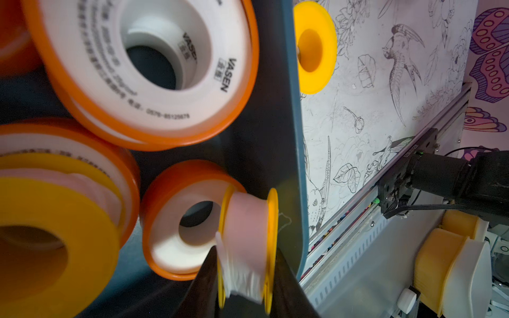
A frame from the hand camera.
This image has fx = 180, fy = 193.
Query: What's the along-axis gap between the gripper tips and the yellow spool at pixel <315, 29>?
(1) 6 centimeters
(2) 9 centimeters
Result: 2
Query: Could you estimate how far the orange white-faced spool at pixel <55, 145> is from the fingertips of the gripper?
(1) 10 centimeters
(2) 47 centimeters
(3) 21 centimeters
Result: 1
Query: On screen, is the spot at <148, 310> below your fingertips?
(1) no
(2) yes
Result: 2
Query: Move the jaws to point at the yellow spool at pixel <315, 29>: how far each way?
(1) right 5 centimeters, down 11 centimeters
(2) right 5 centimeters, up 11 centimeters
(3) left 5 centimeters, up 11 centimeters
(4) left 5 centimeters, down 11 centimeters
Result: 2
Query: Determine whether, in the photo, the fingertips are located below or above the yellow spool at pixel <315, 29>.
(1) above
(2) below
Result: 2
